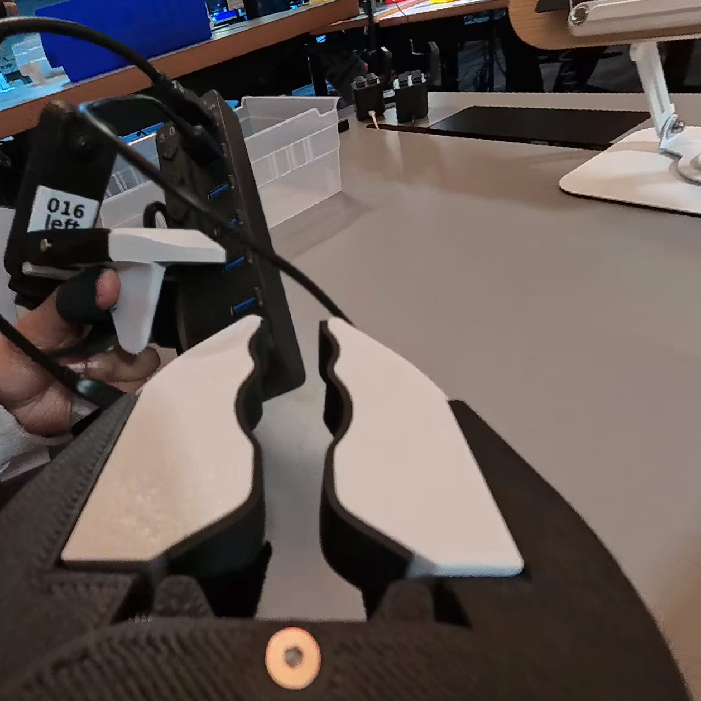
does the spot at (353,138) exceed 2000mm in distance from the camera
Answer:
No.
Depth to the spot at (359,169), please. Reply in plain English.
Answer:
Roughly 605mm from the viewpoint.
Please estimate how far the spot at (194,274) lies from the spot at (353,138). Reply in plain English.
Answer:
Around 599mm, point to point.
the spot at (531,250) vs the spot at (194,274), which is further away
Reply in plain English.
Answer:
I'd go with the spot at (531,250).
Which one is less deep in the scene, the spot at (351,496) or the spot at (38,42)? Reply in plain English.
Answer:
The spot at (351,496) is nearer.
